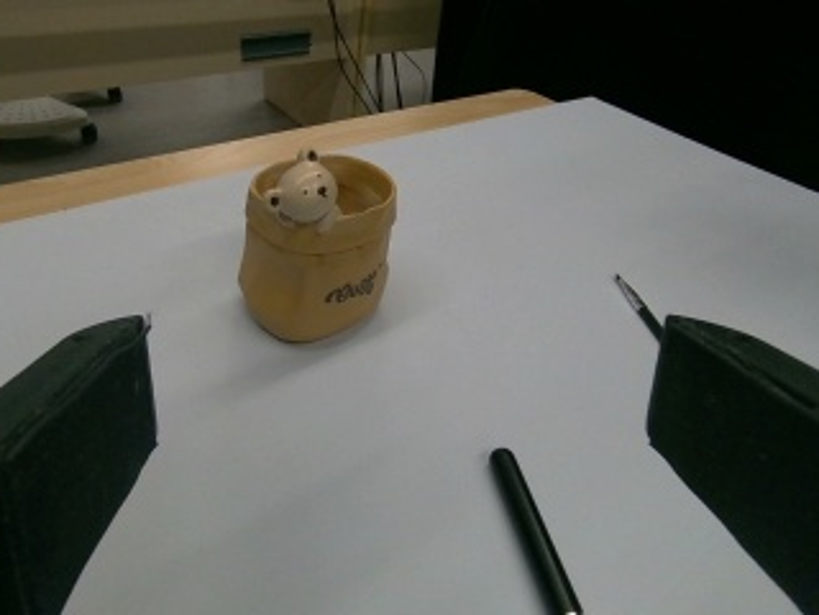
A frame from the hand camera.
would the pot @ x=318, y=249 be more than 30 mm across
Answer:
yes
